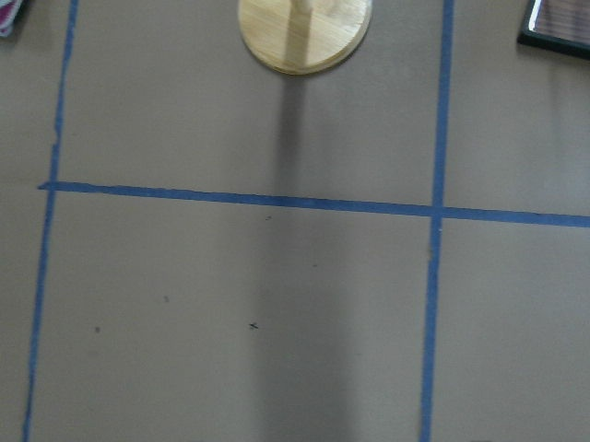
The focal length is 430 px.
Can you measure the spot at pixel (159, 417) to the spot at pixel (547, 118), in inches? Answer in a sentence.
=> Between the spot at pixel (159, 417) and the spot at pixel (547, 118), the distance is 18.4in.
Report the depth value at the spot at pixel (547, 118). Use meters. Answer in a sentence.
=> The spot at pixel (547, 118) appears at a camera distance of 0.389m.
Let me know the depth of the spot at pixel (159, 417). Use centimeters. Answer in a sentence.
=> Looking through the camera, the spot at pixel (159, 417) is about 42.5cm away.
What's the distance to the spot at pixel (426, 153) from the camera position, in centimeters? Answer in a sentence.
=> In this image, the depth of the spot at pixel (426, 153) is roughly 40.3cm.
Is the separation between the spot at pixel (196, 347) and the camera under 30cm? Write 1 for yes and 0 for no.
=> 0
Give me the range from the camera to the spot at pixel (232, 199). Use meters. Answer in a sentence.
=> In this image, the depth of the spot at pixel (232, 199) is roughly 0.430m.
